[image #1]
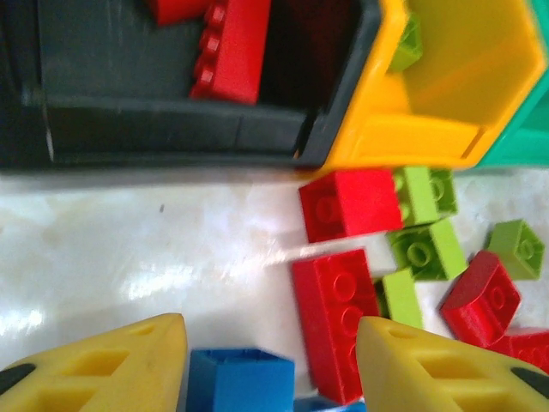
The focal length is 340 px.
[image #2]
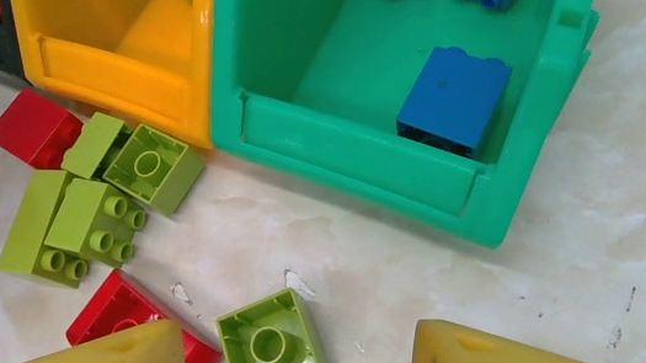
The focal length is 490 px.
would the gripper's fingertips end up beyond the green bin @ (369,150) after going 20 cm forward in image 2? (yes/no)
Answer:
yes
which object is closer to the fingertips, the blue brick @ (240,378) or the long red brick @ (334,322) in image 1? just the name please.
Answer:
the blue brick
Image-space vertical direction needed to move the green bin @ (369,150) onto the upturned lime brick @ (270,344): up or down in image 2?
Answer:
down
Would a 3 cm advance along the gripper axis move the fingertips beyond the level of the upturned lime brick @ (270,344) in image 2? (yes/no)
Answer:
no
